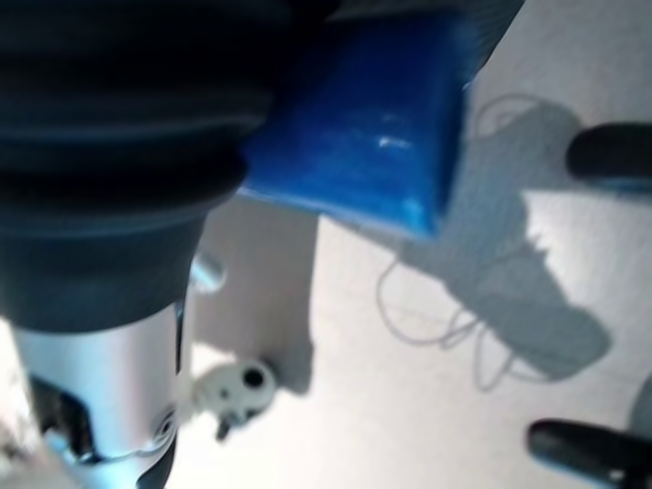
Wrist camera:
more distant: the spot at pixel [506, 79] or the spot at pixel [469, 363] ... spot at pixel [469, 363]
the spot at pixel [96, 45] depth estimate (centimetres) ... 7.1
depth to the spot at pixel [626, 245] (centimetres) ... 43.0
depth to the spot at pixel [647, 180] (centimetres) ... 38.8
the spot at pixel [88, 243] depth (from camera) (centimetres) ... 7.9
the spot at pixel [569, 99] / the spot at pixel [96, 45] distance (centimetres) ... 48.8
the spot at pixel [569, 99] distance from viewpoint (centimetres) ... 42.2
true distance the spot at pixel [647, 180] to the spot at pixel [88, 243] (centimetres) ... 49.6
